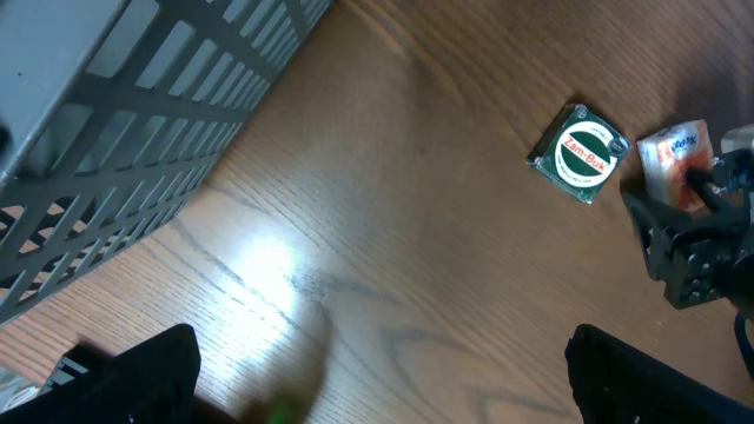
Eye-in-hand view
Could you work out how far sideways the hand needs to shift to line up with the grey basket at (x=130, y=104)? Reply in plain English. The lateral move that lines the hand up with the grey basket is 3.5 inches to the left.
I'm the arm. In my wrist camera, how far is the grey basket above or below where I'm pointing? Reply in plain English. Aligning the fingers with the grey basket, as seen in the wrist camera, takes a vertical move of 1.9 inches up.
Going 2 inches along the direction the fingers point: short of the grey basket still? yes
